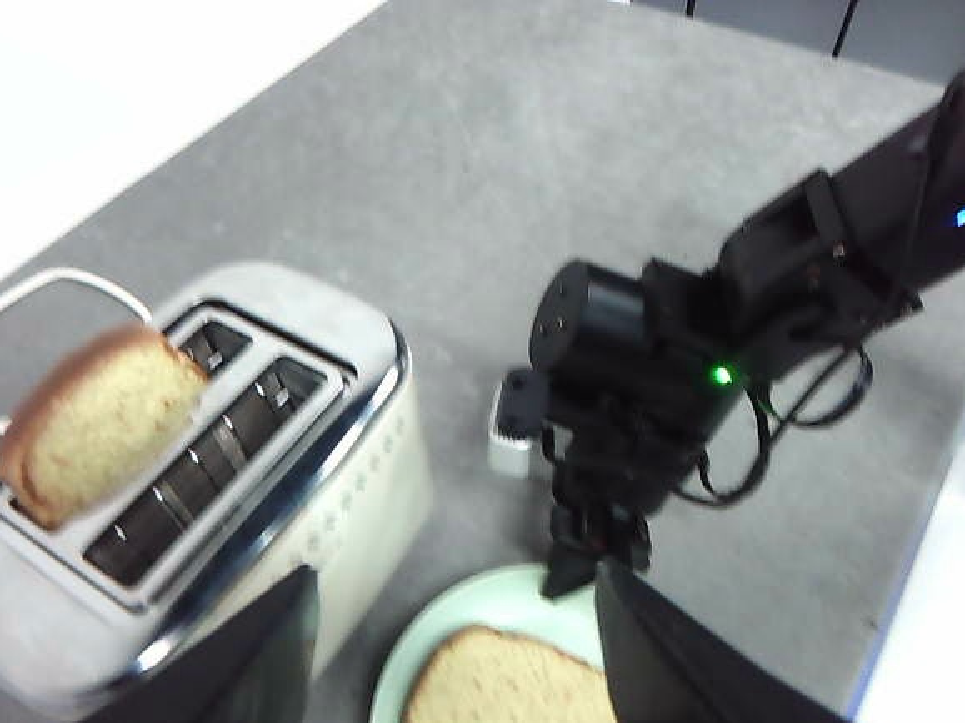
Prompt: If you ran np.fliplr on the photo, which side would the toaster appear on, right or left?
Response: Right

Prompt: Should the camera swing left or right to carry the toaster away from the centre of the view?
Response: Right

